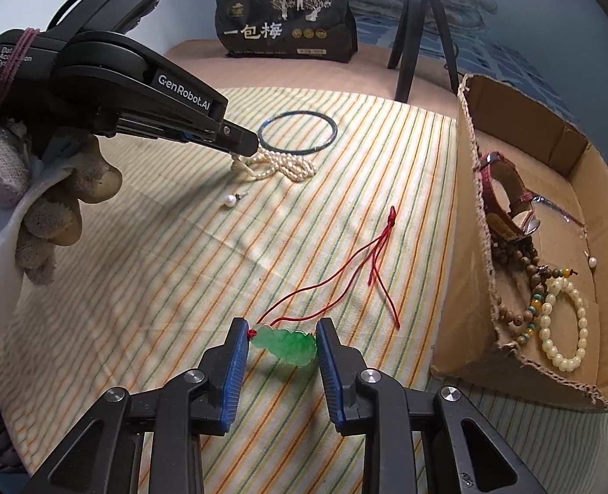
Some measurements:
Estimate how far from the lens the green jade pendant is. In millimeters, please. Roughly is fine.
I'd estimate 112 millimeters.
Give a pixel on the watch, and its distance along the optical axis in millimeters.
(506, 197), 153 millimeters
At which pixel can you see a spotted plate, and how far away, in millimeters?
No spotted plate in view, so I can't say.
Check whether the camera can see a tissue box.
No
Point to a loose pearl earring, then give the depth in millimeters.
(230, 200), 175 millimeters
